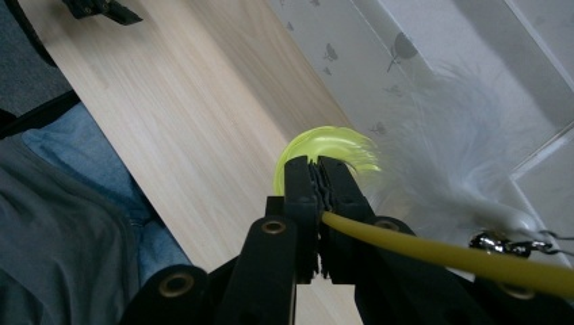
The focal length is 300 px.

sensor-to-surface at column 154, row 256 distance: 16.1 in
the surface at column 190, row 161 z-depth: 15.1 in
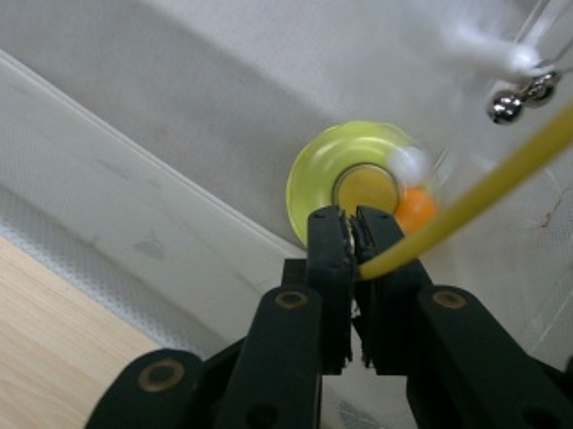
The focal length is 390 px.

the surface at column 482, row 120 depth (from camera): 10.0 in
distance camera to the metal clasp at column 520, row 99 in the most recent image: 9.8 in
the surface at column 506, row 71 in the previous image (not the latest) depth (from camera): 15.4 in
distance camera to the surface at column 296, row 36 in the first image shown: 14.5 in
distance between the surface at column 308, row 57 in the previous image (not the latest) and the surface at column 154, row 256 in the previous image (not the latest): 13.5 in
